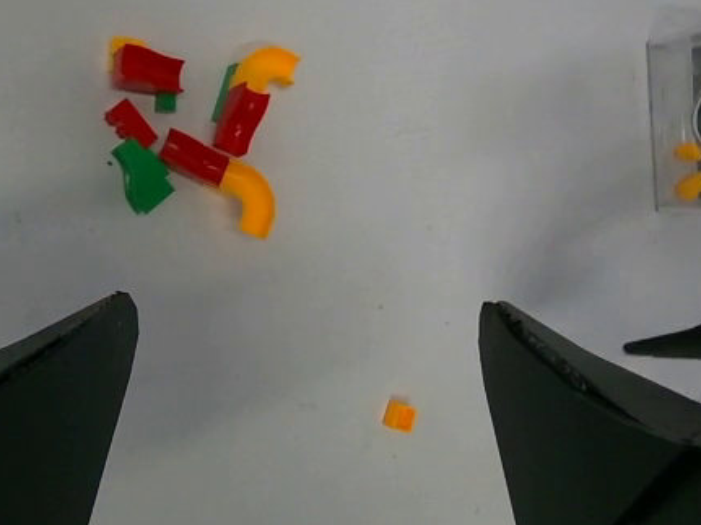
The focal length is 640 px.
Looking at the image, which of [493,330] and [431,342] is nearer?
[493,330]

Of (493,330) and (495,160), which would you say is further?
(495,160)

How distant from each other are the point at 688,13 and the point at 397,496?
0.518m

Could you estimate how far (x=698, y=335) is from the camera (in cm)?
34.2

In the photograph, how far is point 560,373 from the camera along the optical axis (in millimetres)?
101

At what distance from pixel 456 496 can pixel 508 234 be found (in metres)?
0.189

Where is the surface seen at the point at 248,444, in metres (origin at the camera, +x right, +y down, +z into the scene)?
(-0.057, 0.101, 0.355)

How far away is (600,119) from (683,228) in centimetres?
16.6

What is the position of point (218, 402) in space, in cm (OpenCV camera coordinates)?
(-7.1, 7.5, 34.3)

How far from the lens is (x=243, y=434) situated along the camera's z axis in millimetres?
353

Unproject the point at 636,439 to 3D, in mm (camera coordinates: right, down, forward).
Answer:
(33, 21, 76)

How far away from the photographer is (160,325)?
1.054 ft

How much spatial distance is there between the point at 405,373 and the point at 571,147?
23.2cm

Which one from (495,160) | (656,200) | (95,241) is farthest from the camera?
(656,200)

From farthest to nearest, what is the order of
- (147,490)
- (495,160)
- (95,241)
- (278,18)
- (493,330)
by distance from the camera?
(495,160) → (278,18) → (147,490) → (95,241) → (493,330)

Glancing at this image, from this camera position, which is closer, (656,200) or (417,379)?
(417,379)

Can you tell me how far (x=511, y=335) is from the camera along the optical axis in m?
0.128

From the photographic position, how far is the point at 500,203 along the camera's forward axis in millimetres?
462

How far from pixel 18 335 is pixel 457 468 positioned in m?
0.303

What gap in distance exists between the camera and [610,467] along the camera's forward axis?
0.083 metres

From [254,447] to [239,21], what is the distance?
23.4cm

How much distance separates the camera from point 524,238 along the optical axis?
1.573 ft

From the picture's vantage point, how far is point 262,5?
1.120ft
